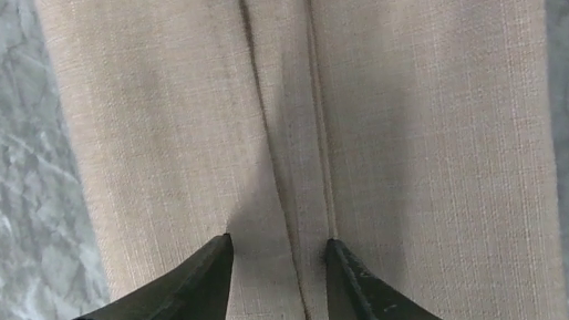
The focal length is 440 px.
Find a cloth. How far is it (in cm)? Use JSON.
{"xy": [276, 88], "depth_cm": 13.9}
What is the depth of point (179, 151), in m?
0.15
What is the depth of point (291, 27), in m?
0.14
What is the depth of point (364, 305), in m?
0.09
